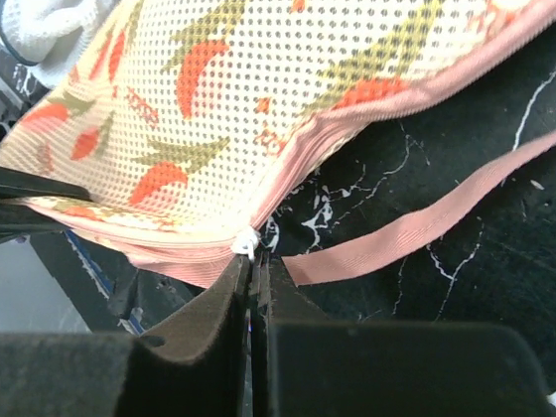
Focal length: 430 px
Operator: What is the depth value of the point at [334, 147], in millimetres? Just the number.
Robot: 141
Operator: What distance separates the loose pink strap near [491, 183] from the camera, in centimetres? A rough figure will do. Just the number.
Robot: 15
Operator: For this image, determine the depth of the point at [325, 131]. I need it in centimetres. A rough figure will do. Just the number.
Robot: 14
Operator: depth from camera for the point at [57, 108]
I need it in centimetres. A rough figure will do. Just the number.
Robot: 20
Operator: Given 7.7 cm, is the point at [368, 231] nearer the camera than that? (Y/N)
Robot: N.
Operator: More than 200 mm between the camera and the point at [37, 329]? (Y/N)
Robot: Y.
